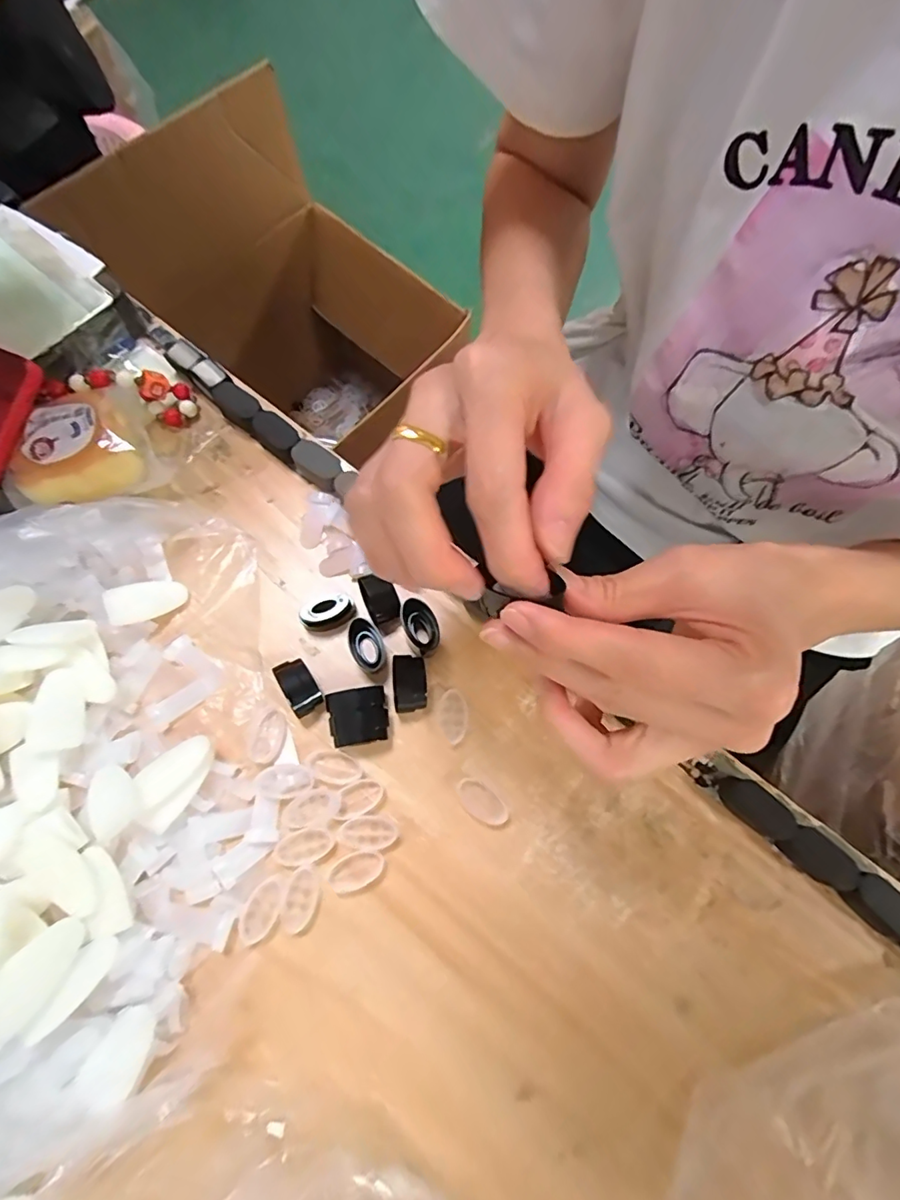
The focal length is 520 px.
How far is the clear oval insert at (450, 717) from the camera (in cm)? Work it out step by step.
Edges: (443, 693), (463, 740)
Actual span ≈ 3.1 cm
Span in pixels = √((463 − 443)² + (740 − 693)²) = 51 px
Depth = focal length × actual span / span in pixels = 520 × 3.1 / 51 = 31.6 cm
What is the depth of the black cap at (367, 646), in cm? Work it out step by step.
Edges: (356, 617), (376, 674)
Actual span ≈ 3.8 cm
Span in pixels = √((376 − 356)² + (674 − 617)²) = 60 px
Depth = focal length × actual span / span in pixels = 520 × 3.8 / 60 = 32.9 cm
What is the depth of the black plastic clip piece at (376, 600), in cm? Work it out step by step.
Edges: (370, 573), (390, 632)
Actual span ≈ 4.0 cm
Span in pixels = √((390 − 370)² + (632 − 573)²) = 62 px
Depth = focal length × actual span / span in pixels = 520 × 4.0 / 62 = 33.5 cm
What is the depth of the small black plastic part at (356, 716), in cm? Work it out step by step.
Edges: (328, 721), (388, 711)
Actual span ≈ 3.6 cm
Span in pixels = √((388 − 328)² + (721 − 711)²) = 61 px
Depth = focal length × actual span / span in pixels = 520 × 3.6 / 61 = 30.7 cm
